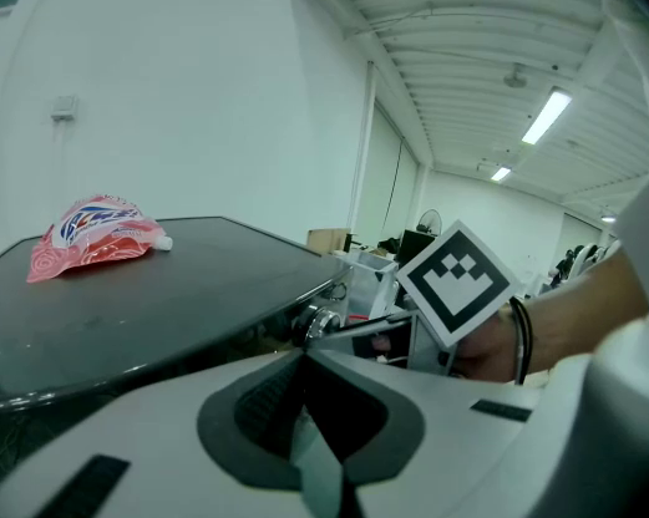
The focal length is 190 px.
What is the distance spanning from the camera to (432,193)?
441.3cm

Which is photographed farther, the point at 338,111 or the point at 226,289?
the point at 338,111

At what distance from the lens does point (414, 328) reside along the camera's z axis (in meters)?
0.126

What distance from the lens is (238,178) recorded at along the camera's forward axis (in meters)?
0.814

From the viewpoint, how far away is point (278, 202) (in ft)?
3.515

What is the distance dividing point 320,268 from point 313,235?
119.8 cm

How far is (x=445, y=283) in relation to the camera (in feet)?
0.395

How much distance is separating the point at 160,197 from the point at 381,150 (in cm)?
267.2

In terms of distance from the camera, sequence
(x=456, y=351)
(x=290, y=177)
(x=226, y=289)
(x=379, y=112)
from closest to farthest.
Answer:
(x=456, y=351)
(x=226, y=289)
(x=290, y=177)
(x=379, y=112)

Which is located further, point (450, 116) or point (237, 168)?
point (450, 116)

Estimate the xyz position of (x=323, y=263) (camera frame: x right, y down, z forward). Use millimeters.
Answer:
(-2, 7, 290)

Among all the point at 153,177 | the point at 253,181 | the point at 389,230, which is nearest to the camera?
the point at 153,177

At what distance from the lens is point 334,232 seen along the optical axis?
5.452 ft

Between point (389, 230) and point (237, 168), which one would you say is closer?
point (237, 168)

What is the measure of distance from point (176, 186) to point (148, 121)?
0.281m

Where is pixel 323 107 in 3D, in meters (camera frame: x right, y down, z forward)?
(0.021, -1.047, 1.094)

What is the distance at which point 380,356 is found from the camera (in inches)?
5.86

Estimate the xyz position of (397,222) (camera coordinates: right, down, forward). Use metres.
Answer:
(1.591, -0.782, 3.942)

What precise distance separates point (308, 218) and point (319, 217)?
143mm

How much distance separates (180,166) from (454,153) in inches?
192.71

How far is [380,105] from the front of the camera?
2036 millimetres

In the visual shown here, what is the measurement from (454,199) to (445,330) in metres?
5.409

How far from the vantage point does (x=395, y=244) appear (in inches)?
146.78
